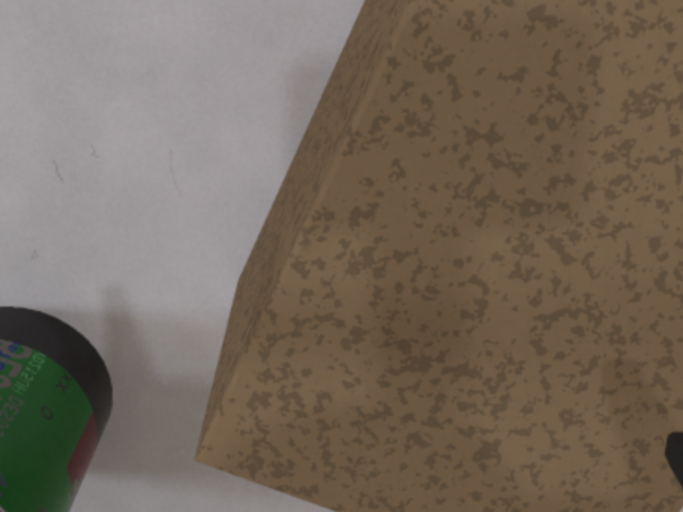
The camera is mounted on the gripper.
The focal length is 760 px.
Input: Need the vertical delta between the gripper's pointing axis and the box at (565, 161) in gripper coordinates.
Options: 1.1 inches down | 1.1 inches up
Output: 1.1 inches up
Input: Is the surface at (472, 210) inside 0.8 inches of the manipulator's finger tips?
Options: No | Yes
Output: No
Input: For the box at (565, 161), what's the left/right correction for the gripper?
Options: 1.7 inches right | 1.7 inches left
Output: 1.7 inches right
Input: Please report the distance between the fingertips and the surface at (350, 424).
Options: 0.7 inches | 1.5 inches
Output: 1.5 inches
Input: How far in front of the end effector tip, along its axis, is the box at (565, 161)?
Options: 1.1 inches | 2.6 inches | 1.7 inches
Output: 1.1 inches
